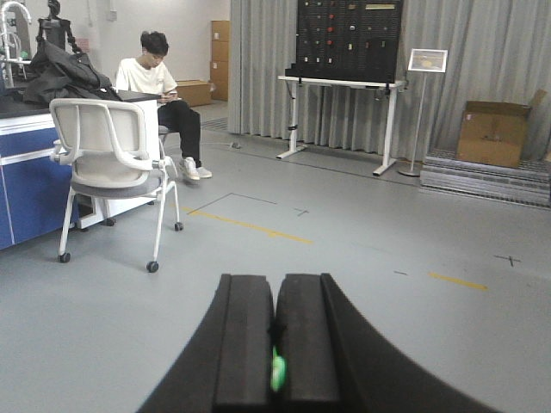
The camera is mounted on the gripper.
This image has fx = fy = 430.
the spot at x=312, y=208 or the green spoon @ x=276, y=371 nearer camera: The green spoon @ x=276, y=371
lens-to-spot at x=318, y=399 distance: 8 centimeters
depth to the spot at x=400, y=223: 286 centimeters
sensor-to-spot at x=220, y=308 distance: 10 centimeters
the spot at x=446, y=224 or the spot at x=443, y=64 farther away: The spot at x=443, y=64
